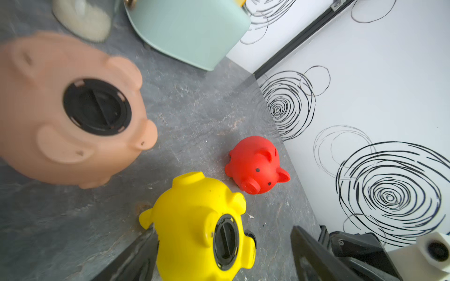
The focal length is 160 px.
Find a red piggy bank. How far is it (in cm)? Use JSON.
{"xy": [255, 171], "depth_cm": 28.7}
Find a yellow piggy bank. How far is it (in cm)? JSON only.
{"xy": [207, 248], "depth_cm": 13.5}
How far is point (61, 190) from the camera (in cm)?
15.5
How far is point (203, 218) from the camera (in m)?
0.13
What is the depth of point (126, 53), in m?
0.28
